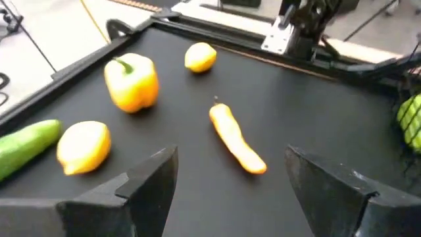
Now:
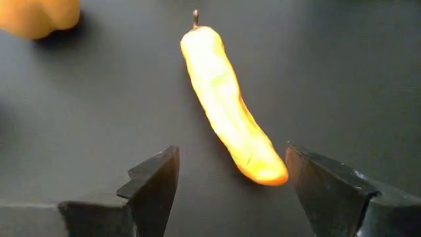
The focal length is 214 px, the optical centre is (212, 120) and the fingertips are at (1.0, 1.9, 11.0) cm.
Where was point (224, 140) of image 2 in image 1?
[235, 154]
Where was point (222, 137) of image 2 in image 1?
[234, 153]
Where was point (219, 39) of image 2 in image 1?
[228, 109]
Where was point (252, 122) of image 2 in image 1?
[247, 146]
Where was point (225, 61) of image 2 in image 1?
[233, 119]
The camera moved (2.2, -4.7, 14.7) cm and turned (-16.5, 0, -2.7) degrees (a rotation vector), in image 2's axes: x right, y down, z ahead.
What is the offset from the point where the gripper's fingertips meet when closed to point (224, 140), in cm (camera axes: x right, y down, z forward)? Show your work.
Same point in image 1: (235, 154)
Lens distortion: small
With the camera's turn undone = (235, 154) rotated by (16.5, 0, 2.7) degrees = (235, 93)
Shift in y = 93 − 140 = -47 px
Pixels from centre = 93 − 120 = -27 px
Depth = (focal length × move down − pixels from centre × move ahead) / shift = (214 × (-4.7) − (-27) × 14.7) / (-47) = (-1005.8 − (-396.9)) / (-47) = -608.9 / (-47) = 13.0 cm
Right of the camera = (x − centre x) × depth / focal length = (224 − 212) × 13.0 / 214 = 0.7 cm
Down from the camera = (y − centre y) × depth / focal length = (140 − 120) × 13.0 / 214 = 1.2 cm
Offset = (right, down, depth) − fingertips = (0.7, 1.2, 13.0) − (1.0, 1.9, 11.0) = (-0.3, -0.7, 2.0) cm
Between the fingers? no
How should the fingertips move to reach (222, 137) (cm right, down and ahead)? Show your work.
Same point in image 1: (234, 153)
Lens distortion: small
With the camera's turn undone = (234, 153) rotated by (16.5, 0, 2.7) degrees = (234, 92)
Shift in y = 92 − 137 = -45 px
Pixels from centre = 92 − 120 = -28 px
Depth = (focal length × move down − pixels from centre × move ahead) / shift = (214 × (-4.7) − (-28) × 14.7) / (-45) = (-1005.8 − (-411.6)) / (-45) = -594.2 / (-45) = 13.2 cm
Right of the camera = (x − centre x) × depth / focal length = (222 − 212) × 13.2 / 214 = 0.6 cm
Down from the camera = (y − centre y) × depth / focal length = (137 − 120) × 13.2 / 214 = 1.0 cm
Offset = (right, down, depth) − fingertips = (0.6, 1.0, 13.2) − (1.0, 1.9, 11.0) = (-0.4, -0.9, 2.2) cm
Between the fingers? no
